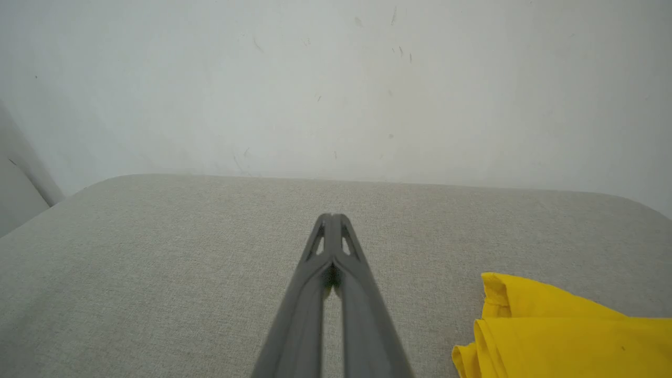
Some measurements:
For this image, determine the depth of pixel (555, 321).
About 178 mm
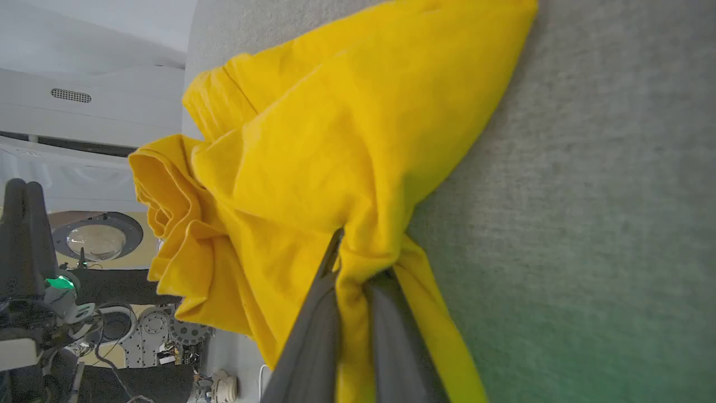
For this image, determine the depth of pixel (644, 269).
About 61 mm
